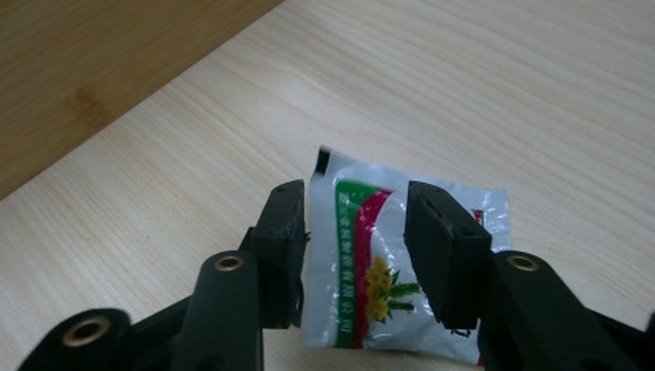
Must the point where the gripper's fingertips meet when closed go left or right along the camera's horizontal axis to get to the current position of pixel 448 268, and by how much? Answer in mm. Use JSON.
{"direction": "right", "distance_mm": 18}

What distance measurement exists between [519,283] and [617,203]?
0.123 meters

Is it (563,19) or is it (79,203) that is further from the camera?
(563,19)

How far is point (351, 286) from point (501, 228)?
69mm

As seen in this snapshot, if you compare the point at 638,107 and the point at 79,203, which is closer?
the point at 79,203

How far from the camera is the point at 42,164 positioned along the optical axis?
5.97 inches

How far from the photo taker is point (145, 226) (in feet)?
0.463

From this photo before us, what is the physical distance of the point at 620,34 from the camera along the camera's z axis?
191 millimetres

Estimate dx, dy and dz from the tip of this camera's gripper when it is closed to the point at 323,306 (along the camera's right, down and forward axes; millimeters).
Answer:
(-10, 35, 3)

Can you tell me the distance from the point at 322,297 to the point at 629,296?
0.385ft

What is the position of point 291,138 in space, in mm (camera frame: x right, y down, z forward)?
(-17, -22, 161)

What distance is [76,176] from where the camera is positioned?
5.98 inches

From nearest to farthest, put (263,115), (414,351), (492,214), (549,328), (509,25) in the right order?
(549,328)
(414,351)
(492,214)
(263,115)
(509,25)

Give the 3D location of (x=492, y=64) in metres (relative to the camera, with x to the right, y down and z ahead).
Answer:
(0.090, -0.066, 0.182)

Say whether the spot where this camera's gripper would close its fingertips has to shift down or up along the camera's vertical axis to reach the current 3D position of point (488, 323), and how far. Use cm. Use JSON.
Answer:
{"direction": "down", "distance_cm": 2.2}

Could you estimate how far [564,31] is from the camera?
19.3 cm

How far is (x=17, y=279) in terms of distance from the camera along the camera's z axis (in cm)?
13.1

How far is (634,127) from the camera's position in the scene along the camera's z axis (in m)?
0.162

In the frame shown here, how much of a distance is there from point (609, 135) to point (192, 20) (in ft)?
0.692

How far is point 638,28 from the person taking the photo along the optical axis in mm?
193

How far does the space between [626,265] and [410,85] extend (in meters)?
0.120

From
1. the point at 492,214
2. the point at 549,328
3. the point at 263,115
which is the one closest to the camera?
the point at 549,328

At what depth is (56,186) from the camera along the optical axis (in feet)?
0.491

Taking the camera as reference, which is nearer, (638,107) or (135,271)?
(135,271)

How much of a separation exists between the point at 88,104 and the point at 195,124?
0.151 ft

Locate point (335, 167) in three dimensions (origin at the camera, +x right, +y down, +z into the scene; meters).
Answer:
(0.004, -0.007, 0.143)

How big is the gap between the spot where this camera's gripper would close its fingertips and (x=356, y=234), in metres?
0.016
